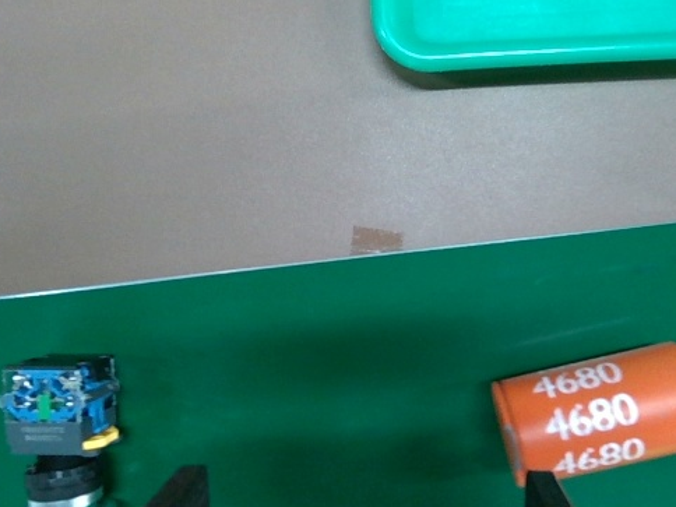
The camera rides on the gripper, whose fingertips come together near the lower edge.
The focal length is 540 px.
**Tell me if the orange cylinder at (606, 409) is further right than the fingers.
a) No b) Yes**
b) Yes

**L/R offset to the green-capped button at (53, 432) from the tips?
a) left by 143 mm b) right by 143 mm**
a) left by 143 mm

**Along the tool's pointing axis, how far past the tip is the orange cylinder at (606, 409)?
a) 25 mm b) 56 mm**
b) 56 mm

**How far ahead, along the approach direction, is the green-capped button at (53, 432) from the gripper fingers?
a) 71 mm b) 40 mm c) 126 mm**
a) 71 mm

